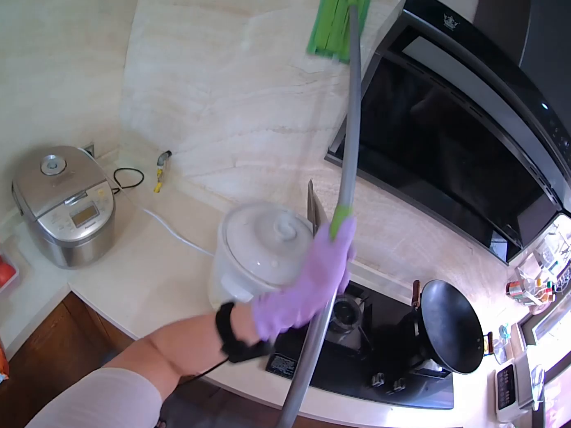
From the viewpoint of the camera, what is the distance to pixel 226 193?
94.2 centimetres

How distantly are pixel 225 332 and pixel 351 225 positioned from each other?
20.7 centimetres

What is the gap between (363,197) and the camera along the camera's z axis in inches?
32.24

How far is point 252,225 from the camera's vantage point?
546 millimetres

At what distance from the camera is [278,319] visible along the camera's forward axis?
0.903 feet

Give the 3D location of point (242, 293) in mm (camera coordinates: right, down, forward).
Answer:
(-85, 160, 486)

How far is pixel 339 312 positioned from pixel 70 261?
0.817m

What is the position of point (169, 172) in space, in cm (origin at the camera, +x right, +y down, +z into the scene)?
(-46.3, -16.9, 93.5)

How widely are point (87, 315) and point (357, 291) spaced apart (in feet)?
3.261

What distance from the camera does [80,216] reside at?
0.455 meters

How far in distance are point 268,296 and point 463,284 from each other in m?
1.043

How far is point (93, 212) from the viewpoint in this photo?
1.599ft

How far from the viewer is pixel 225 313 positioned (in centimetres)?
29.4

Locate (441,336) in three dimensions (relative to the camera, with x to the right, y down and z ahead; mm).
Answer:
(608, 457, 740)

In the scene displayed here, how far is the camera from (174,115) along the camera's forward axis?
31.60 inches

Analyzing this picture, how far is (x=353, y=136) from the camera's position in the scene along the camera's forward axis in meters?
0.362
